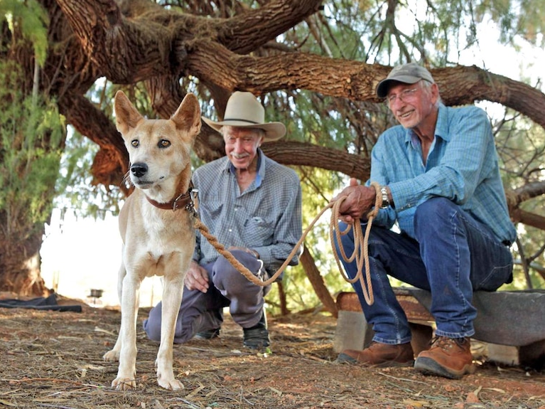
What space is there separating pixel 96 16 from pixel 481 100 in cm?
322

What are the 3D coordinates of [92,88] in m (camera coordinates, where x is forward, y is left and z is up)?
(7.39, 2.20, 1.42)

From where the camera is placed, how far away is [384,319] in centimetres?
379

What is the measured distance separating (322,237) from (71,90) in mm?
3268

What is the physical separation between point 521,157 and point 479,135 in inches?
166

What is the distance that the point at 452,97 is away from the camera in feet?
16.2

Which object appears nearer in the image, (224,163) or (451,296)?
(451,296)

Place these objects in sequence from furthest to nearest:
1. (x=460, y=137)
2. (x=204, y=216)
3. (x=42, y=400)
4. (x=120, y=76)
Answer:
(x=120, y=76)
(x=204, y=216)
(x=460, y=137)
(x=42, y=400)

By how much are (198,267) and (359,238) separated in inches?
50.8

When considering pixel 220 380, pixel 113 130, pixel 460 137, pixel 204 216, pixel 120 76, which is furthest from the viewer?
pixel 113 130

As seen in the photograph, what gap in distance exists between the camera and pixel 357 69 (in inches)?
196

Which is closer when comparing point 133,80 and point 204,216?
point 204,216

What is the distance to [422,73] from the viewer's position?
3.85 m

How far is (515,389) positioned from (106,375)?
2056 mm

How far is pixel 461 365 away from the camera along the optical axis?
332cm

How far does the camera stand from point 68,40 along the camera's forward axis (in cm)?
616

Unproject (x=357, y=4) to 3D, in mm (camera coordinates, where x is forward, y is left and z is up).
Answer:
(6668, -941, 2221)

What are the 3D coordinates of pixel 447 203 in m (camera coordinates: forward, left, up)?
(3.44, -1.00, 0.00)

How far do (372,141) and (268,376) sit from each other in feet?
13.4

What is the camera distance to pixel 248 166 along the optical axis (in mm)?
4417

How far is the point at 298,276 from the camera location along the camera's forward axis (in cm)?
743

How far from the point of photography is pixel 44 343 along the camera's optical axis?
3672 mm

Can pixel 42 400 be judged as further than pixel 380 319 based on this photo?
No
